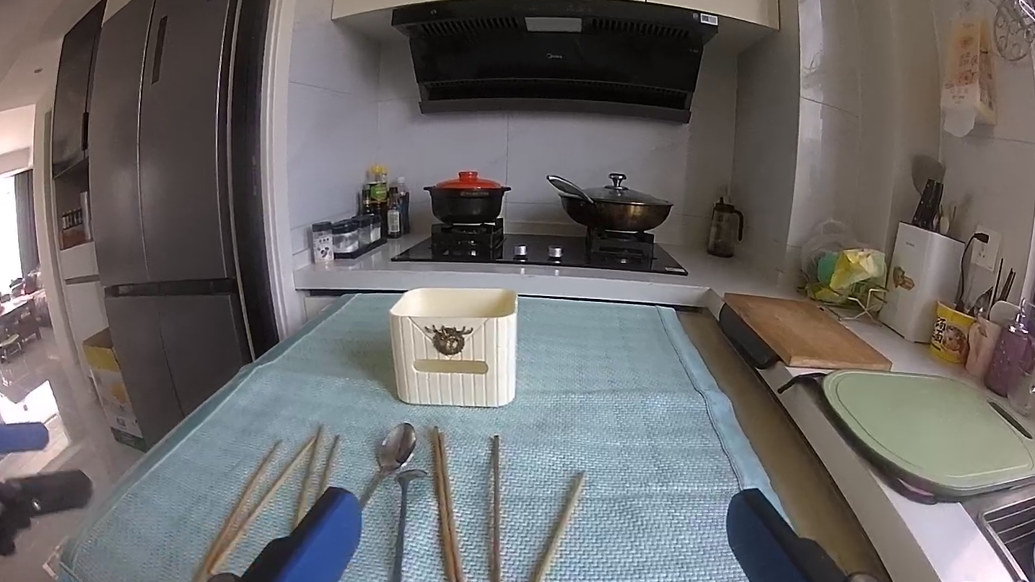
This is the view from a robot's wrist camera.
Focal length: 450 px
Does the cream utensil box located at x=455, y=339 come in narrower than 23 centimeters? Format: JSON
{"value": true}
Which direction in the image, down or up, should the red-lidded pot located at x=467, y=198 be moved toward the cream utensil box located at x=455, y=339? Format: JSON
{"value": "down"}
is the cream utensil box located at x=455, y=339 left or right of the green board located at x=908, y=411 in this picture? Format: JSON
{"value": "left"}
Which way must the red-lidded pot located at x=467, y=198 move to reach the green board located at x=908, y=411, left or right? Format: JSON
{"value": "right"}
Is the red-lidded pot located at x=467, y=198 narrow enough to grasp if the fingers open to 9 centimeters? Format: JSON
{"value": false}
